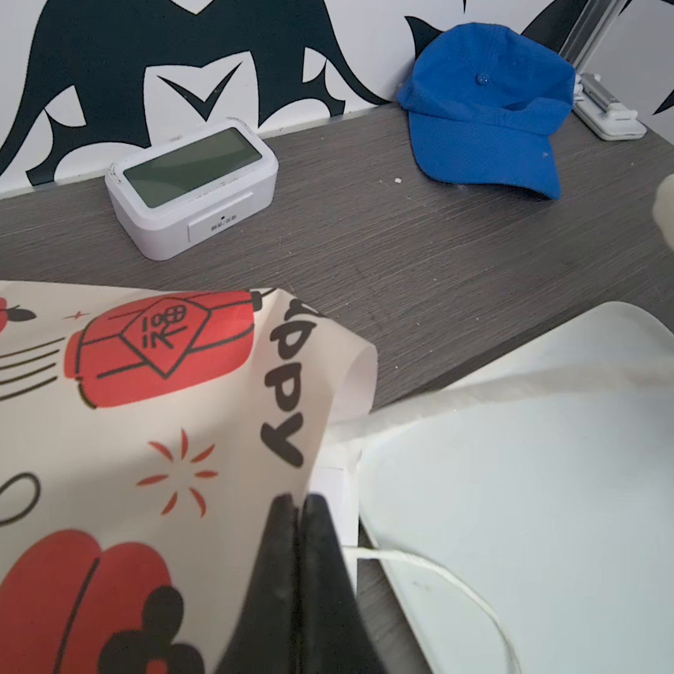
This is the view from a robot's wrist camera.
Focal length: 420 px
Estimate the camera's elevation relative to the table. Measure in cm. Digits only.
28.2
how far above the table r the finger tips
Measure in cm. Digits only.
17.6
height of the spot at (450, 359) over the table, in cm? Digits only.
0.0
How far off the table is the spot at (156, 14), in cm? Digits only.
10.8
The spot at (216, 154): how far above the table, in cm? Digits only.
4.7
